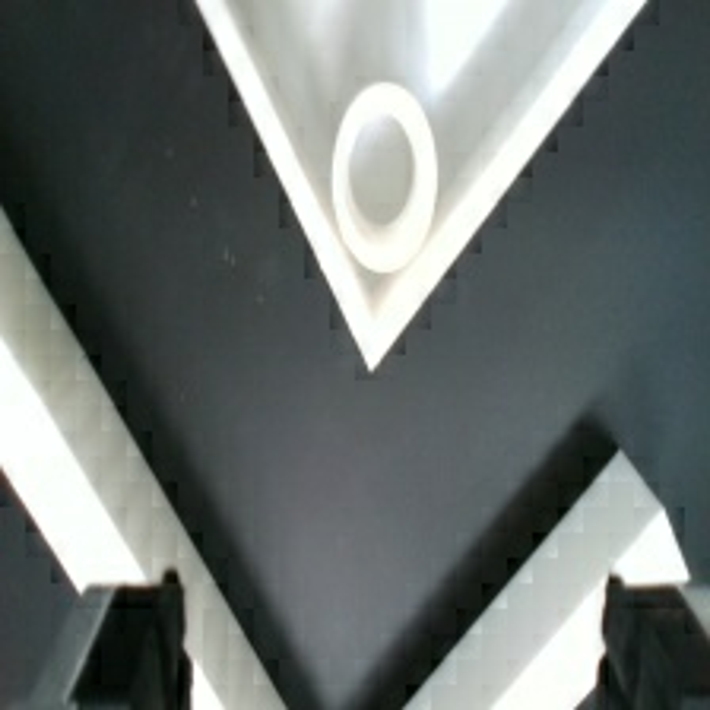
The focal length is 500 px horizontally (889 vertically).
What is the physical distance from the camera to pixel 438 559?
0.207m

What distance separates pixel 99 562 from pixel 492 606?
5.82 inches

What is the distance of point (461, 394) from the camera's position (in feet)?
0.640

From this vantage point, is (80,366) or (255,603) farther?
(255,603)

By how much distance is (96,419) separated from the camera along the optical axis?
0.178m

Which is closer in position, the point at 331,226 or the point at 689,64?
the point at 331,226

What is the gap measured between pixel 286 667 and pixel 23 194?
0.142 metres

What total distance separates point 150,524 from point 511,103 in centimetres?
15.4

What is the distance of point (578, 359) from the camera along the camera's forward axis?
0.195m

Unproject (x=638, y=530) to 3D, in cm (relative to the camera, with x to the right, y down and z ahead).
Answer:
(9.7, 3.6, 17.6)

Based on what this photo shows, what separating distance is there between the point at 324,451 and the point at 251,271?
0.159ft

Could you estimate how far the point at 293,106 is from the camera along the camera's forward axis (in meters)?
0.170

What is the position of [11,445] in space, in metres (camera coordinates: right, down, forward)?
(-0.112, 0.017, 0.161)

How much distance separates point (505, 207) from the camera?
0.184 metres

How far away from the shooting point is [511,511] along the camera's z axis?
0.671 ft

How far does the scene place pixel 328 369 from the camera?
0.627 ft

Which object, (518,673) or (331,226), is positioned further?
(518,673)
